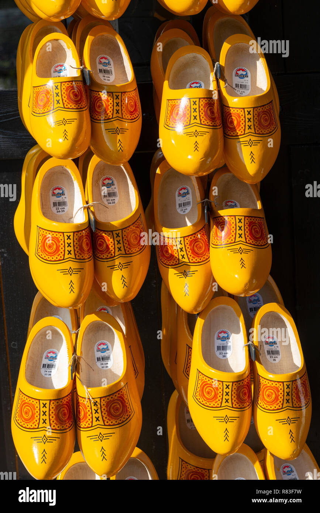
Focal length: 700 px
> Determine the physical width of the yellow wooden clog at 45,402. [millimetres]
85 millimetres.
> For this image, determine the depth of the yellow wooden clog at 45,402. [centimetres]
102.1 centimetres.
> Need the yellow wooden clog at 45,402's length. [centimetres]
24.0 centimetres.
